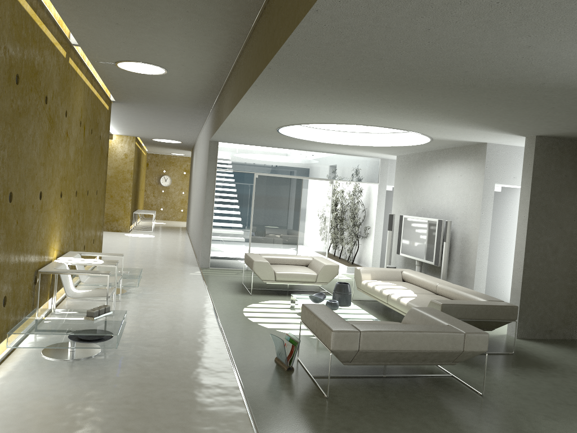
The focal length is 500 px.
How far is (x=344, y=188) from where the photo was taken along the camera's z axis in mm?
13279

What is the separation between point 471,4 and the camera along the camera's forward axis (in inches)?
102

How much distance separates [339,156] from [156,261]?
469 centimetres

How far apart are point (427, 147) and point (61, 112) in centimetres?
586

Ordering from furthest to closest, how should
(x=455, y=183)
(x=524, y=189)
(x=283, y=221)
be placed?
(x=283, y=221) > (x=455, y=183) > (x=524, y=189)

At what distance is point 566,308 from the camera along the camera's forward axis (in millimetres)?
6815

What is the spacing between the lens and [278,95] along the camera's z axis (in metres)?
5.29

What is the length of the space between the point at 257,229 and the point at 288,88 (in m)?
6.17

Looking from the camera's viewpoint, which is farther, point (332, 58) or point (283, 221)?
point (283, 221)

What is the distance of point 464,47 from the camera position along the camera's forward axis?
3267 millimetres

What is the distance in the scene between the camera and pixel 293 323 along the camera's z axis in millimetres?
6543

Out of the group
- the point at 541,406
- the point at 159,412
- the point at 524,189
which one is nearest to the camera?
the point at 159,412

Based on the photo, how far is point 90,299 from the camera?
692 cm

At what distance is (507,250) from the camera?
7953 millimetres

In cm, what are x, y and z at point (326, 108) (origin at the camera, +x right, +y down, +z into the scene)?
(44, -126, 581)

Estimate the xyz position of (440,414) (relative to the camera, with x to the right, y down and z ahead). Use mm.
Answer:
(1218, 1585, 4009)

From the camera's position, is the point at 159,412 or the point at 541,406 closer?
the point at 159,412

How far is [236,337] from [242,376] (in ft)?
4.03

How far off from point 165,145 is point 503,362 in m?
16.3

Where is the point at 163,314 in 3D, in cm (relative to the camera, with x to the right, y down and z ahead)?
(-161, 127, 645)

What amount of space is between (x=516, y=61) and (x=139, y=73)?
556cm

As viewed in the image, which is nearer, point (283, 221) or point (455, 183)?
point (455, 183)

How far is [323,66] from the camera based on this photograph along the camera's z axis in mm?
3990
